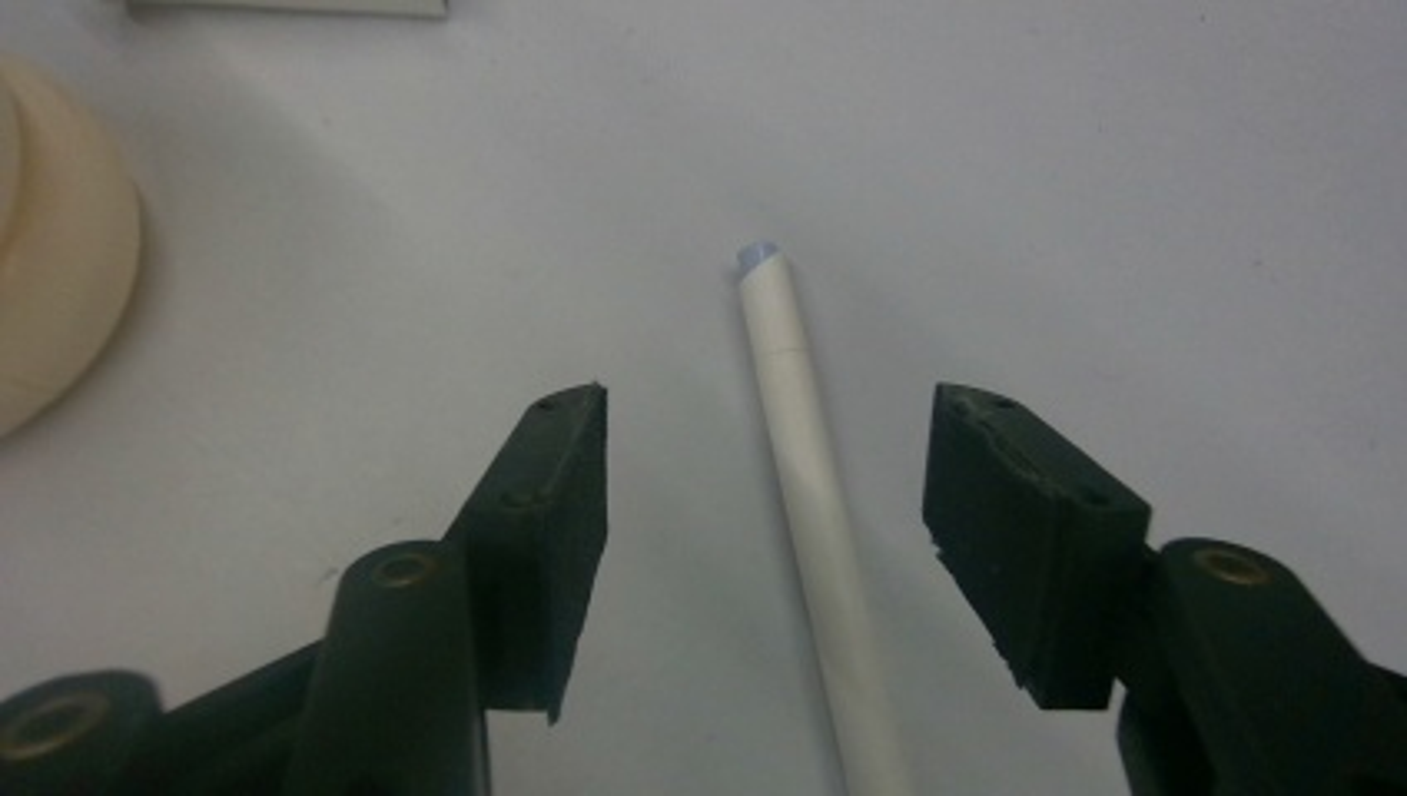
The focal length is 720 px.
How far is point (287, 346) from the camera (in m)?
0.174
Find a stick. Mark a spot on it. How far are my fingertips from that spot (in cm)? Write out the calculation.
Where the fingertips would meet: pixel (759, 438), depth ≈ 11.2 cm
Stick: pixel (774, 326), depth ≈ 16.8 cm
Ahead = object depth - fingertip depth = 16.8 - 11.2 = 5.6 cm
Right of the fingertips ≈ 0.8 cm
Down from the fingertips ≈ -2.3 cm
Total distance = sqrt(ahead^2 + right^2 + down^2) = sqrt(5.6^2 + 0.8^2 + (-2.3)^2) = 6.1 cm
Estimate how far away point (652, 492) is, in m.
0.167
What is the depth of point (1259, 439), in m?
0.173
